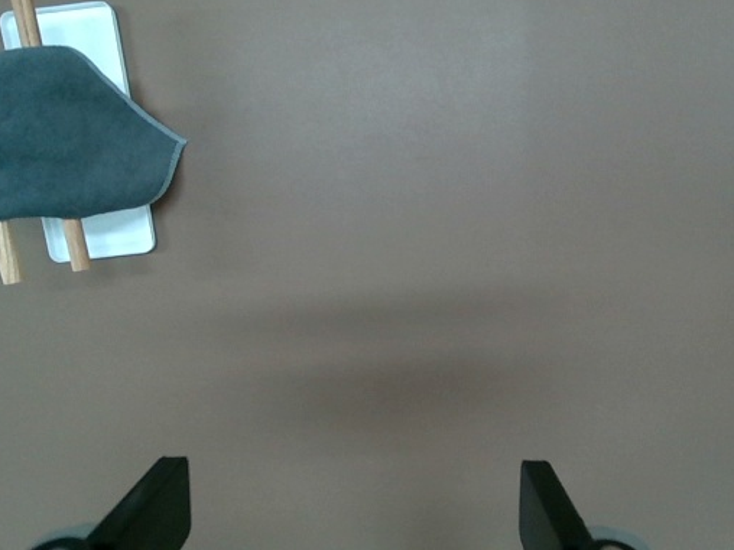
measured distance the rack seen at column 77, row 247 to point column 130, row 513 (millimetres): 410
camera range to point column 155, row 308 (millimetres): 586
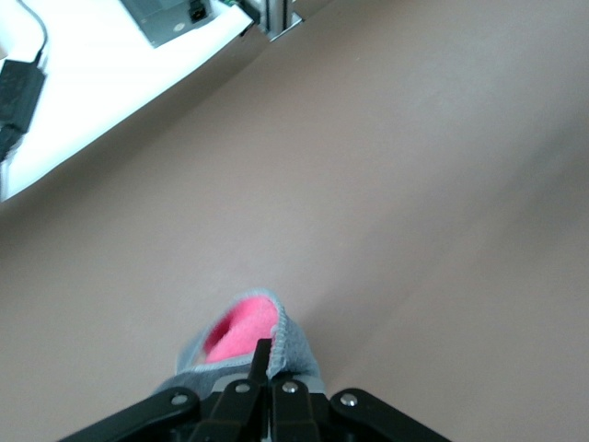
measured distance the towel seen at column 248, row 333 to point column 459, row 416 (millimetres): 424
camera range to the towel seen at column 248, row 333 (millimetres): 176
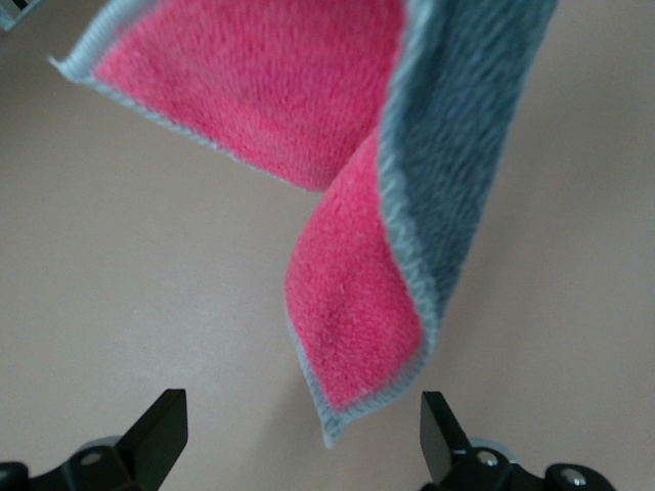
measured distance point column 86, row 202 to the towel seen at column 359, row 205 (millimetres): 392
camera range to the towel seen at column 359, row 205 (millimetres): 105
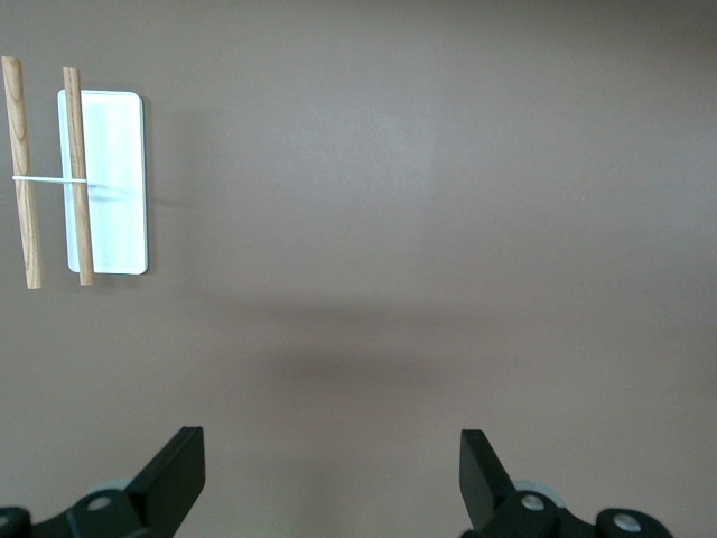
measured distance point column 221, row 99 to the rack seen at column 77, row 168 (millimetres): 193
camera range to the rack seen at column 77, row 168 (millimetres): 484
